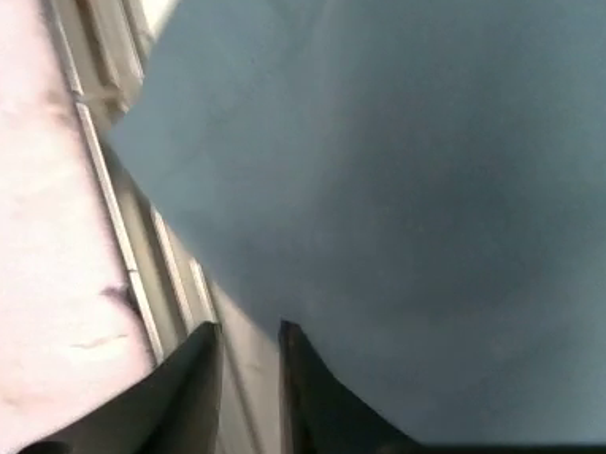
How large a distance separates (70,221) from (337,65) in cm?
10.8

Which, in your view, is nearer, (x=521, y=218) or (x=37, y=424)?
(x=521, y=218)

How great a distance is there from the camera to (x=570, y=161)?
14.3 centimetres

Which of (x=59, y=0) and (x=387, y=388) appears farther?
(x=59, y=0)

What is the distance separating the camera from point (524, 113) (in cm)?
14.6

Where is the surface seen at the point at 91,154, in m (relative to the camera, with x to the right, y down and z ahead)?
(-0.069, -0.023, 0.201)

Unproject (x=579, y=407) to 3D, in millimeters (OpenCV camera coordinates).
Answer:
(68, 44, 152)

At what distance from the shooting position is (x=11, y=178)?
0.219m

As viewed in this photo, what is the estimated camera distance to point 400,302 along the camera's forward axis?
16.8cm

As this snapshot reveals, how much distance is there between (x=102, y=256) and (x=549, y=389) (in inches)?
5.64

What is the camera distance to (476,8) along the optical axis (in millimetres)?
146

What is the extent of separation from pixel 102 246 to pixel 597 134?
151 millimetres

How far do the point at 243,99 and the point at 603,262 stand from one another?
0.334ft

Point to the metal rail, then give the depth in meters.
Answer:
[110, 194], 0.202 meters

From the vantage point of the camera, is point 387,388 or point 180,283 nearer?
point 387,388

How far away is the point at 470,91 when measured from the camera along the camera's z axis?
150mm

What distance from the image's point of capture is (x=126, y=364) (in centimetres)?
21.3

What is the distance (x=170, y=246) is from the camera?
198mm
